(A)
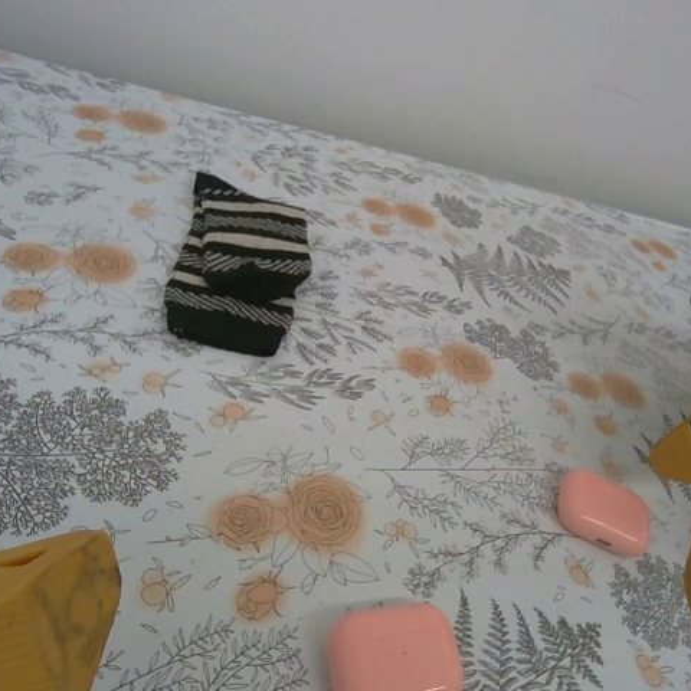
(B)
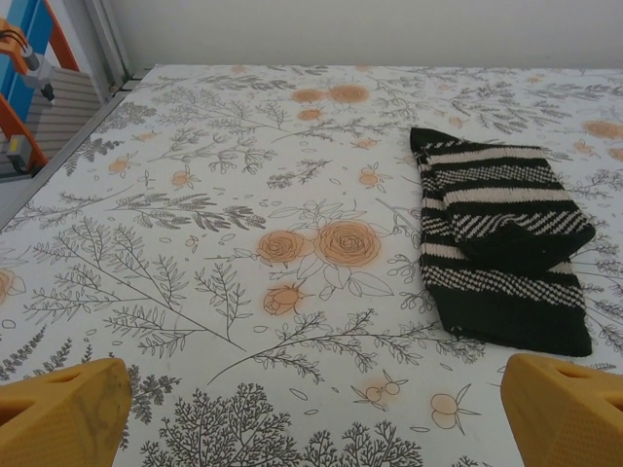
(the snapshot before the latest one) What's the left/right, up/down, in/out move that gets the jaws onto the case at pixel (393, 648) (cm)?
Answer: left by 0.1, down by 15.2, forward by 9.5
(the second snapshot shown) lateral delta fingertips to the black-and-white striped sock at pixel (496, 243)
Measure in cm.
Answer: right by 10.5
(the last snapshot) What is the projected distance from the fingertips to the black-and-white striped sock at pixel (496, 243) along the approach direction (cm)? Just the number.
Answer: 12.6
